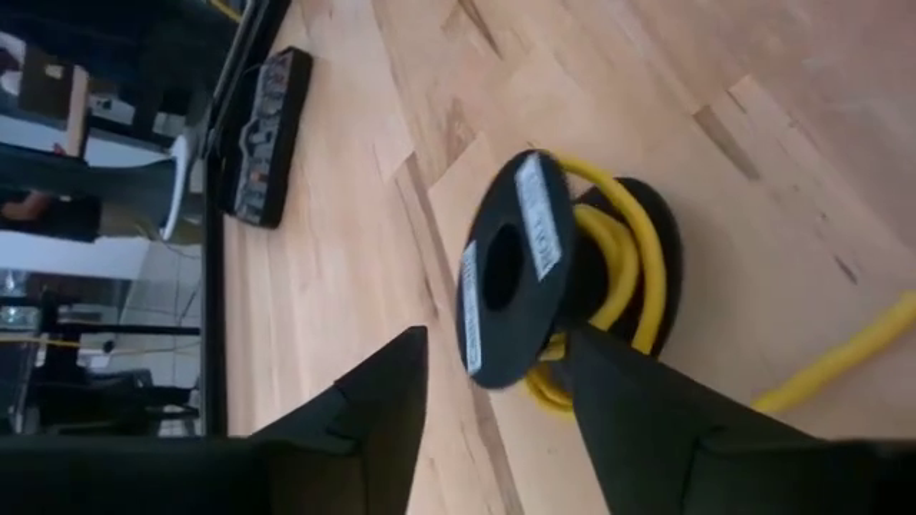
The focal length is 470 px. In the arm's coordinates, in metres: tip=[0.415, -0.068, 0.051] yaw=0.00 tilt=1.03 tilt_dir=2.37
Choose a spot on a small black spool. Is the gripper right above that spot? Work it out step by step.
Small black spool: pixel (501, 272)
Going straight down, the gripper lands at: (519, 344)
Gap right in the picture ≈ -0.014 m
Gap up in the picture ≈ 0.023 m
Picture right, in the arm's axes = (cos(yaw), sin(yaw)) = (cos(0.00), sin(0.00)) = (1.000, 0.000)
Picture up, in the arm's axes = (-sin(yaw), cos(yaw)) = (0.000, 1.000)
Move = gap right × picture right + gap up × picture up = -0.014 × (1.000, 0.000) + 0.023 × (0.000, 1.000) = (-0.014, 0.023) m
Target = tip + move = (0.415, -0.068) + (-0.014, 0.023) = (0.401, -0.045) m
Distance to move = √((-0.014)² + 0.023²) = 0.027 m
Lined up (within 0.02 m)? 0.027 ≥ 0.02, so no
